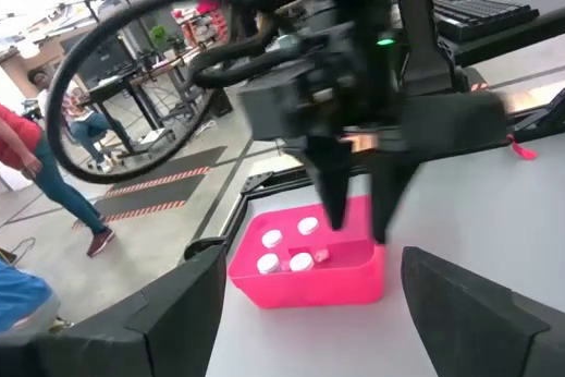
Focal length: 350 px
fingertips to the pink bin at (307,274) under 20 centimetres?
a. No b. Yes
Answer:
a
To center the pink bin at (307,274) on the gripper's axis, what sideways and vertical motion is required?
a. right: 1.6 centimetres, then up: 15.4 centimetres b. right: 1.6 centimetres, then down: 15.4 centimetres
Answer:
b
